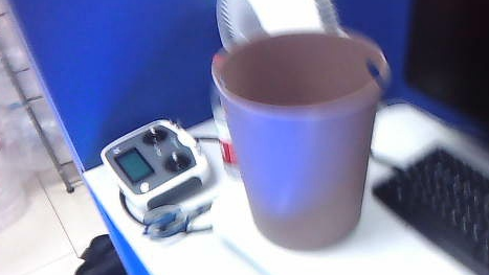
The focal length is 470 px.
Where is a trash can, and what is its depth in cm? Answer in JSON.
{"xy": [299, 94], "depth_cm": 68.3}
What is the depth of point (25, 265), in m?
1.896
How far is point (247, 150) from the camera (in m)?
0.566
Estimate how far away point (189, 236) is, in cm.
77.2
